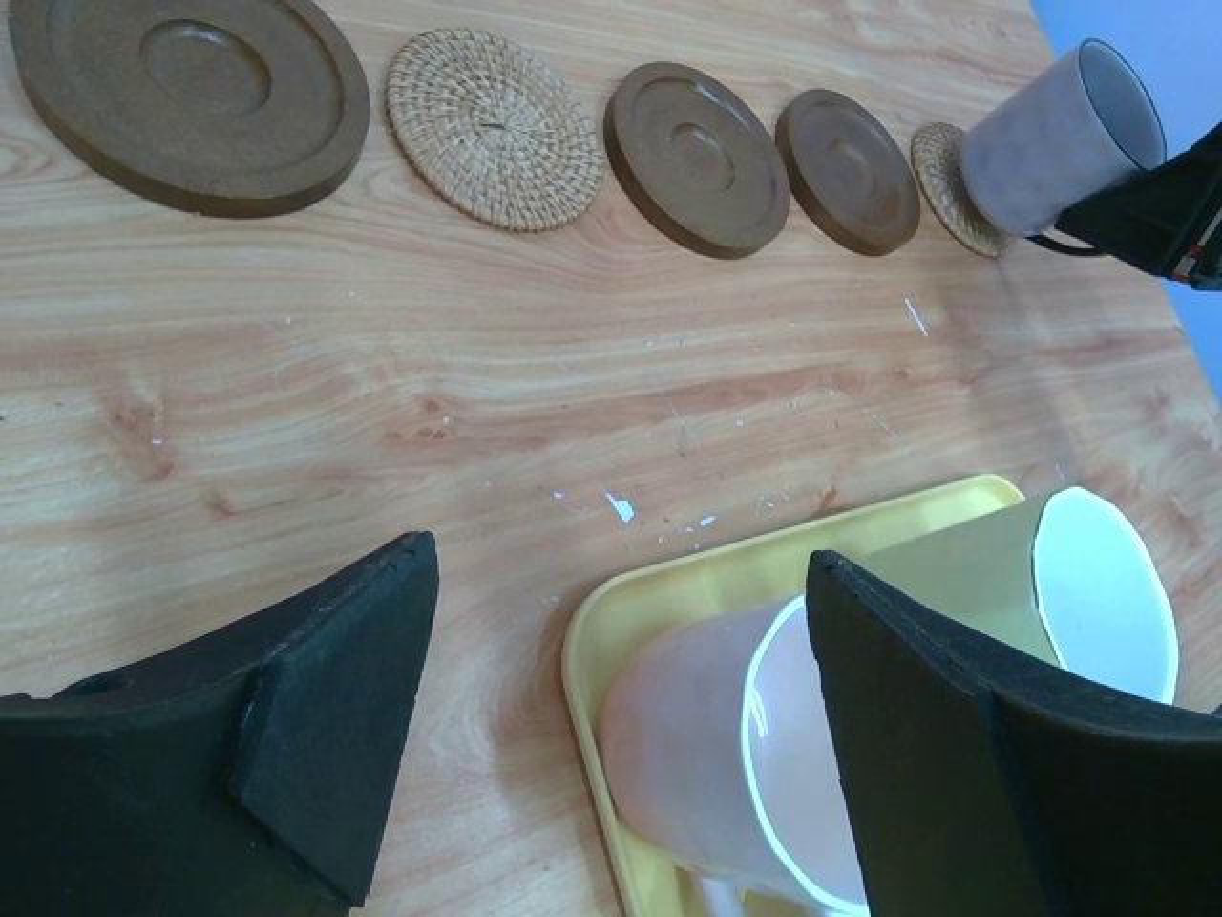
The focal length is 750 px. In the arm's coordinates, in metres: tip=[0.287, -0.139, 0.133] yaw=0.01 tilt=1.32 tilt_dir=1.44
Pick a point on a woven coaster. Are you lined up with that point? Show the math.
Woven coaster: pixel (489, 125)
Where the gripper would land if lowered vertically: (444, 647)
Gap right in the image ≈ -0.012 m, after correcting for the viewing angle (in raw pixels, the point is right of the landing spot)
Gap up in the image ≈ 0.218 m
Image right, in the arm's axes = (cos(yaw), sin(yaw)) = (cos(0.01), sin(0.01)) = (1.000, 0.010)
Image up, in the arm's axes = (-sin(yaw), cos(yaw)) = (-0.010, 1.000)
Move = gap right × image right + gap up × image up = -0.012 × (1.000, 0.010) + 0.218 × (-0.010, 1.000) = (-0.014, 0.218) m
Goal = tip + move = (0.287, -0.139) + (-0.014, 0.218) = (0.273, 0.079) m
Distance to move = √((-0.014)² + 0.218²) = 0.218 m
Lined up (within 0.02 m)? 0.218 ≥ 0.02, so no
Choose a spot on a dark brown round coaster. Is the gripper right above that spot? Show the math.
Dark brown round coaster: pixel (694, 157)
Where the gripper would land if lowered vertically: (444, 647)
Gap right in the image ≈ 0.094 m
Gap up in the image ≈ 0.254 m
Image right, in the arm's axes = (cos(yaw), sin(yaw)) = (cos(0.01), sin(0.01)) = (1.000, 0.010)
Image up, in the arm's axes = (-sin(yaw), cos(yaw)) = (-0.010, 1.000)
Move = gap right × image right + gap up × image up = 0.094 × (1.000, 0.010) + 0.254 × (-0.010, 1.000) = (0.091, 0.255) m
Goal = tip + move = (0.287, -0.139) + (0.091, 0.255) = (0.378, 0.116) m
Distance to move = √(0.091² + 0.255²) = 0.271 m
Lined up (within 0.02 m)? 0.271 ≥ 0.02, so no
